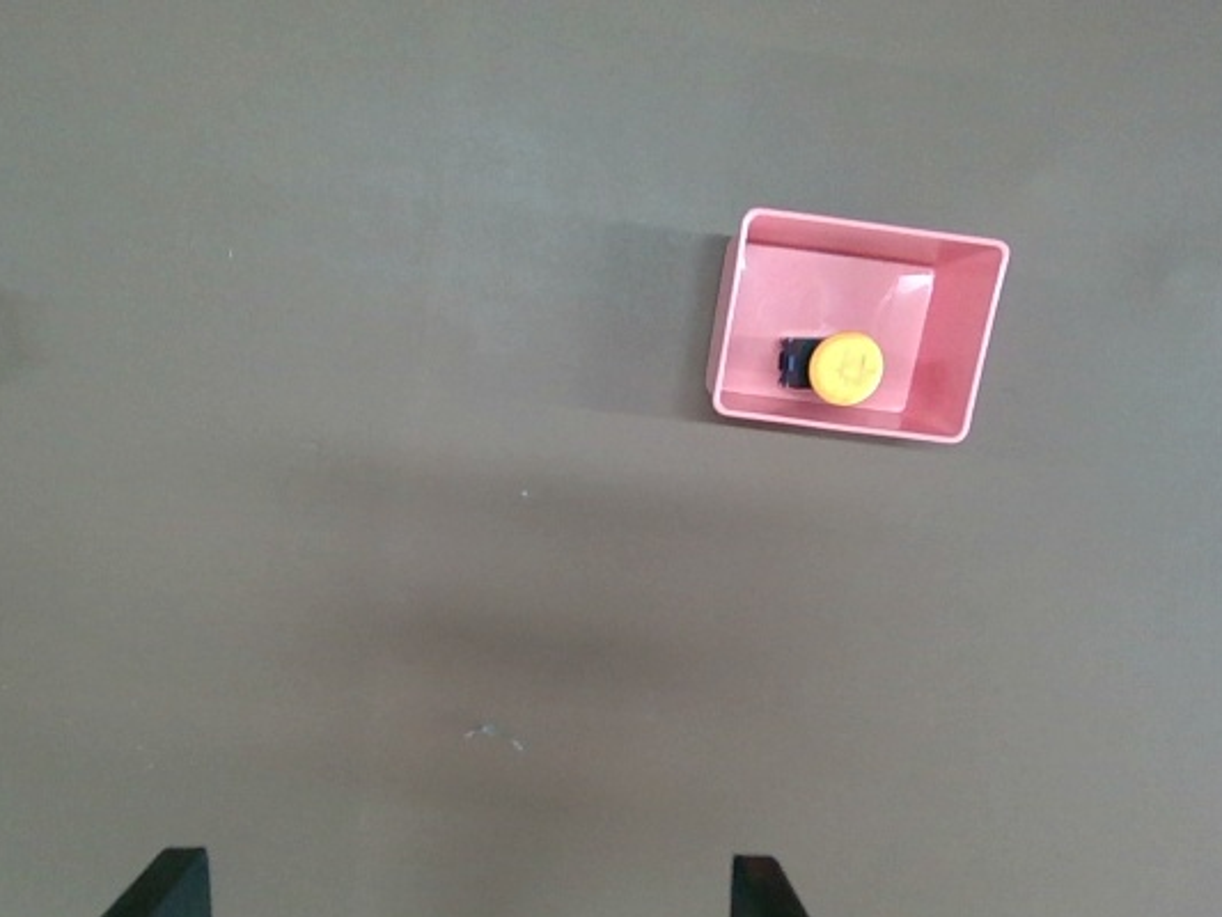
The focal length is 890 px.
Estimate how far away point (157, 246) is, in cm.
53.2
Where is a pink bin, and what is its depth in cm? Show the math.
Location: (803, 273)
Edge pixels: (718, 308), (986, 345)
Span in the image = √((986 - 718)² + (345 - 308)²) = 271 px
Physical span ≈ 15.3 cm
Distance = focal length · physical span / span in the image = 890 · 15.3 / 271 = 50.2 cm
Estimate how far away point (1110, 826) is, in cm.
63.4
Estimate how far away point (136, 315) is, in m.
0.543
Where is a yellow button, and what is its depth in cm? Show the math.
Location: (844, 367)
Edge pixels: (810, 369), (881, 369)
Span in the image = 881 - 810 = 71 px
Physical span ≈ 3.8 cm
Distance = focal length · physical span / span in the image = 890 · 3.8 / 71 = 47.6 cm
